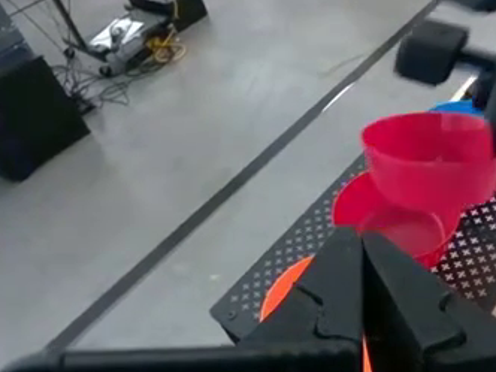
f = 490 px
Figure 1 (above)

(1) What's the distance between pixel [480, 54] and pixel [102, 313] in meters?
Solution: 1.77 m.
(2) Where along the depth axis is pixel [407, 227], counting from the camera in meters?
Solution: 0.47 m.
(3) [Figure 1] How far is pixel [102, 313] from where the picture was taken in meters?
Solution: 1.84 m.
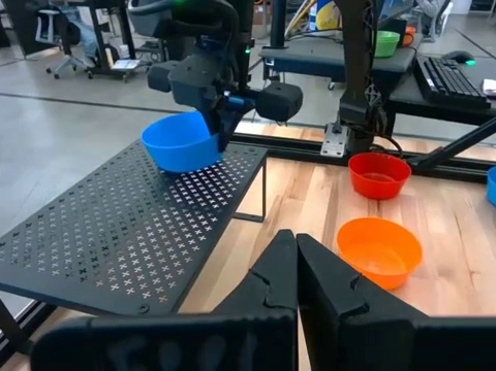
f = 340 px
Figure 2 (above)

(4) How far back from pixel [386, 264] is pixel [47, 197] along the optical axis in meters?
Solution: 1.74 m.
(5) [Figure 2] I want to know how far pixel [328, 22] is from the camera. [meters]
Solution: 1.38 m.
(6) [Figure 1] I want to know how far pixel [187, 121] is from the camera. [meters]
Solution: 2.61 m.
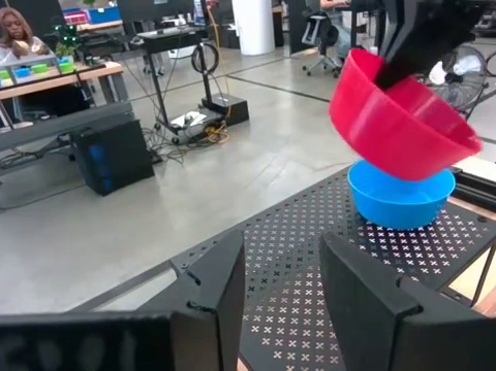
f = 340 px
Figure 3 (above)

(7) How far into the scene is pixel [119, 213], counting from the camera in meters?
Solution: 2.35 m.
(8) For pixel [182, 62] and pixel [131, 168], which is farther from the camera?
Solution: Pixel [182, 62].
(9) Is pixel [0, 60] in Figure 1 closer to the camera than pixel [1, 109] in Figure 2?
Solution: Yes.
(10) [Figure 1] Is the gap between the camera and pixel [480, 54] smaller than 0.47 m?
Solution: Yes.
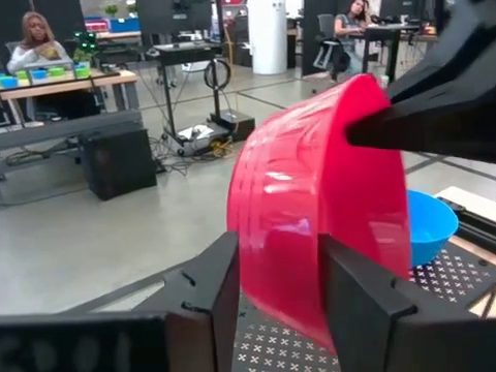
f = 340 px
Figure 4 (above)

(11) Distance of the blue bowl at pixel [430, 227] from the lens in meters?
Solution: 0.41 m.
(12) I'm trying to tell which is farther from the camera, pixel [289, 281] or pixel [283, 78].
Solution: Pixel [283, 78].
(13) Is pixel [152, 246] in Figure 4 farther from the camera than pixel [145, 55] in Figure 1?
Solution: No.
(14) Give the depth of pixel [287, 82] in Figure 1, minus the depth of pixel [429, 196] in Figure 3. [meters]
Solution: 2.24 m.
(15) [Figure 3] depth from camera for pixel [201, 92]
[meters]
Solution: 4.22 m.
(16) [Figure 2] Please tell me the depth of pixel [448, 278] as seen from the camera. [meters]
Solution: 0.46 m.
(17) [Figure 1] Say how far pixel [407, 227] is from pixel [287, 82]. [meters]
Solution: 2.23 m.
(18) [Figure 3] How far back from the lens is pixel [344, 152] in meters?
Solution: 2.75 m.
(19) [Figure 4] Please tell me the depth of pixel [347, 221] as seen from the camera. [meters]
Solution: 0.20 m.
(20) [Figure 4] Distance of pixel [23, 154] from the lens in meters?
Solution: 2.73 m.
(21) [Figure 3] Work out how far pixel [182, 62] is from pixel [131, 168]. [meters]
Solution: 3.12 m.
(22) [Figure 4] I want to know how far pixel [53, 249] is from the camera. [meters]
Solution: 2.07 m.
